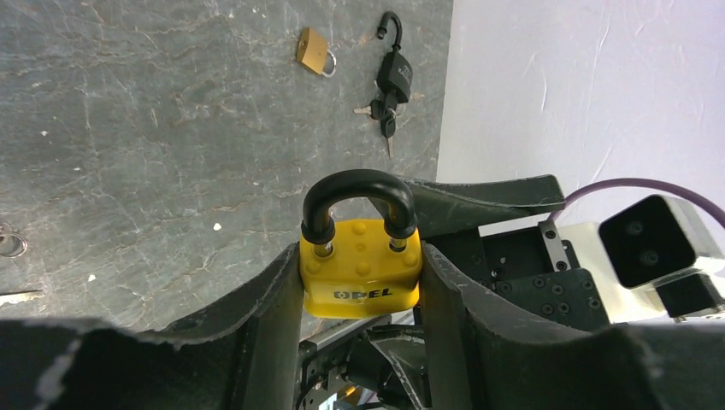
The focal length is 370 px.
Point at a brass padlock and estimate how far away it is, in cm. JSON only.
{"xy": [313, 50], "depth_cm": 37.5}
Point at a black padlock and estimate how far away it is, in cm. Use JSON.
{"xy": [393, 80], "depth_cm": 48.6}
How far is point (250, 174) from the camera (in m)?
0.347
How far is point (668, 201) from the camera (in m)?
0.187
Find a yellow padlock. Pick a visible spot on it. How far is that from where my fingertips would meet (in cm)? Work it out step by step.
Where the fingertips would meet: at (363, 252), depth: about 14.9 cm
Yellow padlock: at (361, 254), depth: about 12.7 cm
Forward = object depth - fingertip depth = 12.7 - 14.9 = -2.2 cm
Right of the fingertips: about 0.0 cm
Down from the fingertips: about -0.2 cm
Straight-line distance = sqrt(forward^2 + right^2 + down^2) = sqrt((-2.2)^2 + 0.0^2 + (-0.2)^2) = 2.2 cm
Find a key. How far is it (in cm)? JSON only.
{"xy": [14, 296], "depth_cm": 21.6}
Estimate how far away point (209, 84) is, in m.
0.300
